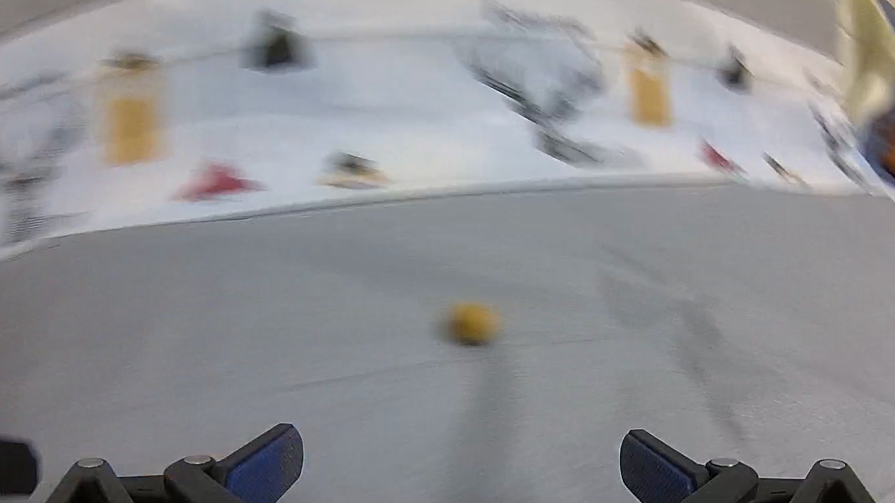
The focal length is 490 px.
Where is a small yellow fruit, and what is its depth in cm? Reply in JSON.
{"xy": [471, 323], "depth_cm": 29.8}
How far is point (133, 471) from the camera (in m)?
0.20
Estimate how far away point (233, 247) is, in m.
0.36
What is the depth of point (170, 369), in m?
0.26
